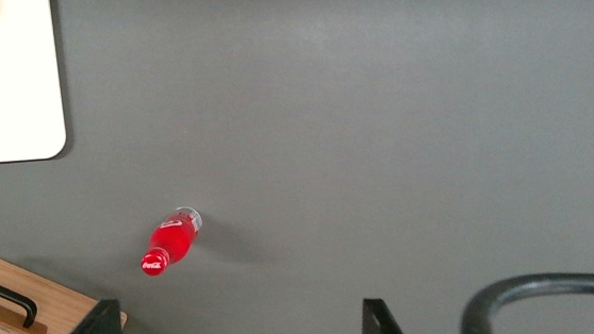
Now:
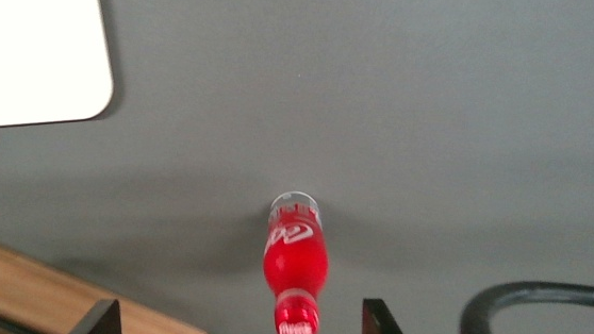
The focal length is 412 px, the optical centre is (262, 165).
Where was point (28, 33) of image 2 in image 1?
[13, 104]
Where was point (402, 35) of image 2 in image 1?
[248, 108]
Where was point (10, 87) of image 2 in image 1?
out of view
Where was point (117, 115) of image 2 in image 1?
[67, 156]
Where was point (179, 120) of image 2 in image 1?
[108, 160]
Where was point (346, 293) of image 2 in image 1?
[222, 279]
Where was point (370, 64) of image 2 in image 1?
[229, 125]
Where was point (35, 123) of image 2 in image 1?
[13, 162]
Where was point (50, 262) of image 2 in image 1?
[15, 259]
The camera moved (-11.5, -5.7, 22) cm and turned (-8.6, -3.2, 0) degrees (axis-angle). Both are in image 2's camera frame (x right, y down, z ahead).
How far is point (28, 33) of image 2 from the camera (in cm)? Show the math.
Match in image 1: (13, 104)
Lens distortion: small
With the camera's turn undone = (13, 104) rotated by (8.6, 3.2, 0) degrees = (36, 42)
Parallax in y = 42 − 33 = 9 px, too small to triangulate
Depth by eye ≈ 38.2 cm
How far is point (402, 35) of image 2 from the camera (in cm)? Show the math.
Match in image 1: (248, 108)
Lens distortion: small
With the camera's turn undone = (248, 108) rotated by (8.6, 3.2, 0) degrees = (271, 43)
Parallax in x = 271 − 402 = -131 px
Pixels from centre = 271 − 262 = 9 px
Depth = (focal length × move right − pixels from centre × move ahead) ÷ parallax = (412 × (-11.5) − 9 × 22) ÷ (-131) = (-4738 − 198) ÷ (-131) = -4936 ÷ (-131) = 37.7 cm
